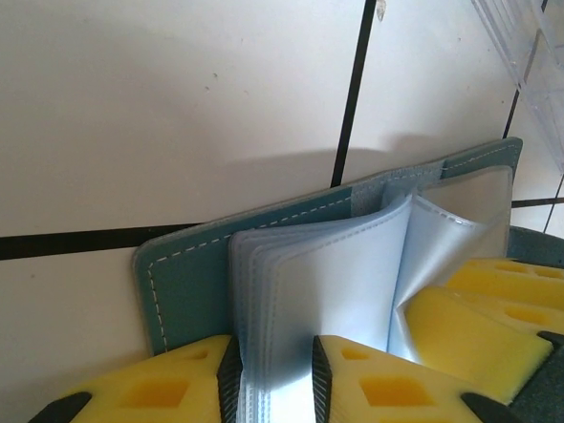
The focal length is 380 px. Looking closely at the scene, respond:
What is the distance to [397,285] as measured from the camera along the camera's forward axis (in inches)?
4.66

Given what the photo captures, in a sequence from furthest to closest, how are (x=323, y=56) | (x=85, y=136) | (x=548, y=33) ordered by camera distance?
(x=548, y=33) > (x=323, y=56) > (x=85, y=136)

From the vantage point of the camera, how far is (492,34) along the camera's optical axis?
130 mm

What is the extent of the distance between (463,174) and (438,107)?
0.03 metres

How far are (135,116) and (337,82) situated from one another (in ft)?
0.16

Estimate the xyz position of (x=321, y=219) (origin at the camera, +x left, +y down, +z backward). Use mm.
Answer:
(-10, 2, -97)

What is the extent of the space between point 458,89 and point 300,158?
0.231 feet

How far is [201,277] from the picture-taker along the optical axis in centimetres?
7.9

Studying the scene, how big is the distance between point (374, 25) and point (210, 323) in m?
0.08

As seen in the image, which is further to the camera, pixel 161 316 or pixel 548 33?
pixel 548 33

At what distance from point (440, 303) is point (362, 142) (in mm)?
50

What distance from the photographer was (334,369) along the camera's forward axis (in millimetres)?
72

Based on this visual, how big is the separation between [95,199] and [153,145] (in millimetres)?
14

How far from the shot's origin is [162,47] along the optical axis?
0.06 metres

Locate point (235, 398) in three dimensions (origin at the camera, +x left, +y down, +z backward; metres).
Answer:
(0.011, 0.043, -0.086)

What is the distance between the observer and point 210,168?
7.6 cm

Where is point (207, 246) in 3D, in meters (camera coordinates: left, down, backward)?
(0.015, 0.007, -0.078)

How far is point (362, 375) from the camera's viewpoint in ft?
0.23

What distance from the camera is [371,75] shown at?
0.10 meters

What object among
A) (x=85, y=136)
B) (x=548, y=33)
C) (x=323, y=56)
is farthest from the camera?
(x=548, y=33)

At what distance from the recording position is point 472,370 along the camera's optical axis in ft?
0.32

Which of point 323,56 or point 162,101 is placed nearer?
point 162,101

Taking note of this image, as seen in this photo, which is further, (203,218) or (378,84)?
(378,84)
